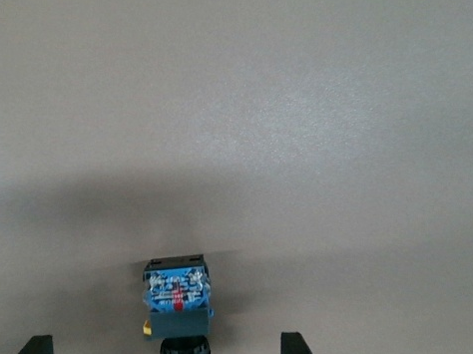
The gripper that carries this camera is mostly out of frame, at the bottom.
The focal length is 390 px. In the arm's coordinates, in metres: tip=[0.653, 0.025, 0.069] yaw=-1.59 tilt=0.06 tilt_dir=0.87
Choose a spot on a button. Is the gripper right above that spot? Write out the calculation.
Button: at (181, 333)
Where the gripper would land: (175, 307)
Gap right in the image ≈ 0.002 m
Gap up in the image ≈ -0.014 m
Image right, in the arm's axes = (cos(yaw), sin(yaw)) = (cos(-1.59), sin(-1.59)) = (-0.019, -1.000)
Image up, in the arm's axes = (-sin(yaw), cos(yaw)) = (1.000, -0.019)
Move = gap right × image right + gap up × image up = 0.002 × (-0.019, -1.000) + (-0.014) × (1.000, -0.019) = (-0.014, -0.002) m
Goal = tip + move = (0.653, 0.025) + (-0.014, -0.002) = (0.639, 0.023) m
Length of the move = √((-0.014)² + (-0.002)²) = 0.014 m
Lined up (within 0.02 m)? 0.014 < 0.02, so yes
